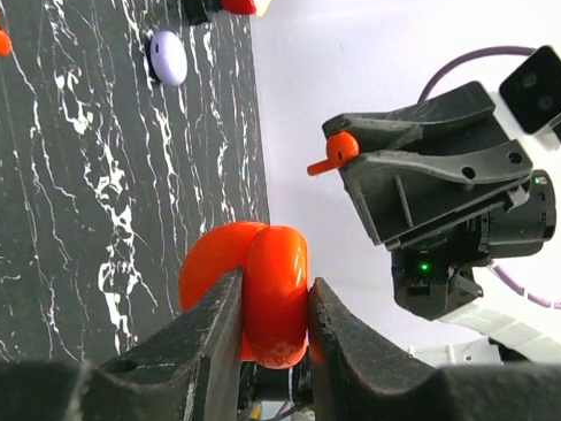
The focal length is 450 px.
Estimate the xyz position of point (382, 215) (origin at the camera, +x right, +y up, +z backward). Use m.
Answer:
(0.059, -0.003, -0.261)

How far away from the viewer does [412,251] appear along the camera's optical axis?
38.7 centimetres

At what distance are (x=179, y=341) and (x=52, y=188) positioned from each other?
22.9cm

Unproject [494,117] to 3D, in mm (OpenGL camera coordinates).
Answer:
(132, 57, -279)

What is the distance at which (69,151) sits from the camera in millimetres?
295

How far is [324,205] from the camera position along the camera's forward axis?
34.08 inches

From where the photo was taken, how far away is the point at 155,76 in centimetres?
42.5

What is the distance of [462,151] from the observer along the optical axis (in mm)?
271

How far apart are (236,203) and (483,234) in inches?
14.78

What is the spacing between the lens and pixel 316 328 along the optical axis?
0.348 feet

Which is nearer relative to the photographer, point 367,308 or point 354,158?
point 354,158

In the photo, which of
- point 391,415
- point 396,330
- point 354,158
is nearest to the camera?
point 391,415

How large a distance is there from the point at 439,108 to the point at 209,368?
0.750ft

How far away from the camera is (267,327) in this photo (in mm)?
130

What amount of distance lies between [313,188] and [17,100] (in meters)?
0.64

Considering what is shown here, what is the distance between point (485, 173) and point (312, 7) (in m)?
0.65

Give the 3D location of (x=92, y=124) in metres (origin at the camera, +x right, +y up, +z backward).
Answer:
(-0.134, 0.061, -0.322)

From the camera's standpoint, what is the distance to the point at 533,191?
0.33 m

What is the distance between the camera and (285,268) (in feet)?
0.44

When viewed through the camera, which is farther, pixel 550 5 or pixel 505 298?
pixel 550 5

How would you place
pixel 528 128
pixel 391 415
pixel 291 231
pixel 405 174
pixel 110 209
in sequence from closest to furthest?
pixel 391 415 → pixel 291 231 → pixel 405 174 → pixel 528 128 → pixel 110 209

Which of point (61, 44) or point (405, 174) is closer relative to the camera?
point (405, 174)

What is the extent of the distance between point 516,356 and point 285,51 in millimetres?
611
